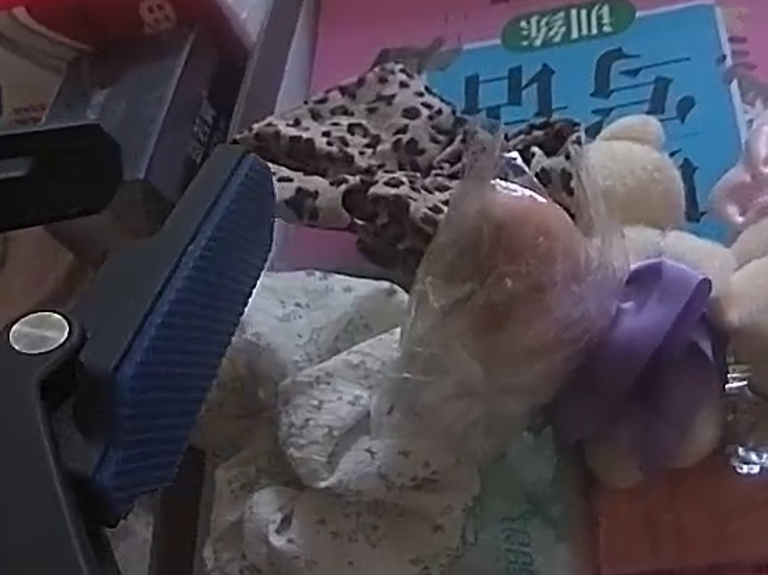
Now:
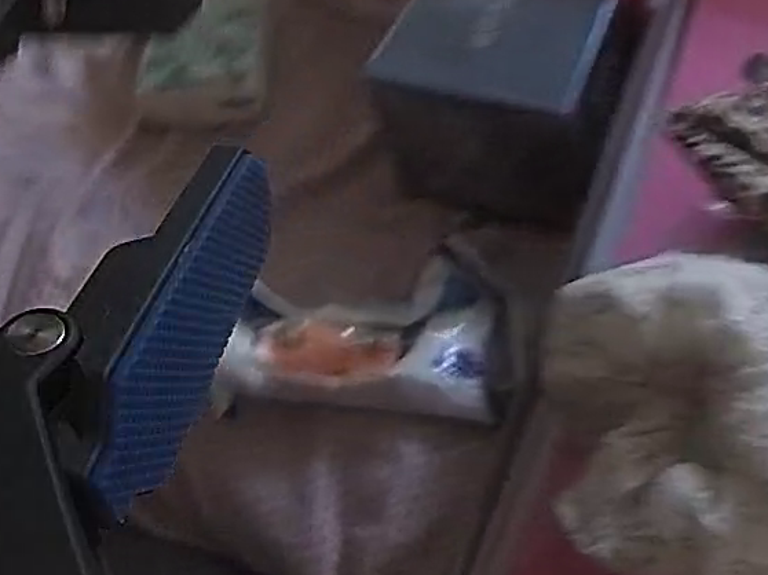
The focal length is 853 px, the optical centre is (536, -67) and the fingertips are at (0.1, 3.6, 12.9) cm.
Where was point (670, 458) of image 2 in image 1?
[262, 483]
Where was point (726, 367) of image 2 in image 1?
[267, 382]
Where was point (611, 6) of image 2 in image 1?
[181, 64]
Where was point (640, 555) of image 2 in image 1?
out of view
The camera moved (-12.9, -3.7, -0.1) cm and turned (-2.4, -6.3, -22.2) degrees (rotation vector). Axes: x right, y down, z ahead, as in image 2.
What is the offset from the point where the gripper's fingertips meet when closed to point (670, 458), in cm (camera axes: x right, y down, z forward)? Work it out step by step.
Match in image 1: (262, 483)
Lens distortion: too large to triangulate
Depth: about 18.8 cm
Right of the camera: about 3.5 cm
Down from the camera: about 13.6 cm
Offset = (right, down, depth) - fingertips = (3.5, 13.6, 18.8) - (0.1, 3.6, 12.9) = (3.4, 10.0, 5.9) cm
Between the fingers? no
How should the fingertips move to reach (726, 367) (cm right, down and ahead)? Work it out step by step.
Match in image 1: (267, 382)
Lens distortion: too large to triangulate
Depth: about 19.2 cm
Right of the camera: about 4.8 cm
Down from the camera: about 11.0 cm
Offset = (right, down, depth) - fingertips = (4.8, 11.0, 19.2) - (0.1, 3.6, 12.9) = (4.7, 7.4, 6.3) cm
Between the fingers? no
